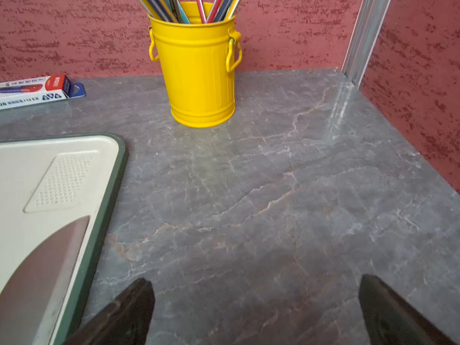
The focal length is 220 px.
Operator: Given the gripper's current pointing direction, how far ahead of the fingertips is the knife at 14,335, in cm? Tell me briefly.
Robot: Close to 1.6 centimetres.
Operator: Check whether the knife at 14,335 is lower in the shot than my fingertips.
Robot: Yes.
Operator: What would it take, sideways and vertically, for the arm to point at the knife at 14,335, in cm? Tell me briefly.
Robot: Move the gripper 15.0 centimetres to the left and 6.2 centimetres down.
